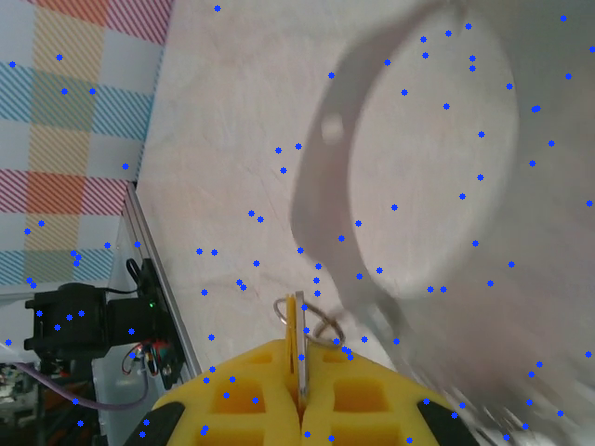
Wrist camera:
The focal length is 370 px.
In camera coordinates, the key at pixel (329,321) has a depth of 9.5 inches.
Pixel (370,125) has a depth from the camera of 8.6 inches.
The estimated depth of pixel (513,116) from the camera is 6.1 inches.
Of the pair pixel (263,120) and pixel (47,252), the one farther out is pixel (47,252).
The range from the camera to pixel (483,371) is 6.3 inches.
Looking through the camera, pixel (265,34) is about 12.4 inches away.
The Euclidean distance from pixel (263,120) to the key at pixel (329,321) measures 7.0 inches.
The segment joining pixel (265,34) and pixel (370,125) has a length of 6.3 inches.
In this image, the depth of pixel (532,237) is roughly 5.8 inches.
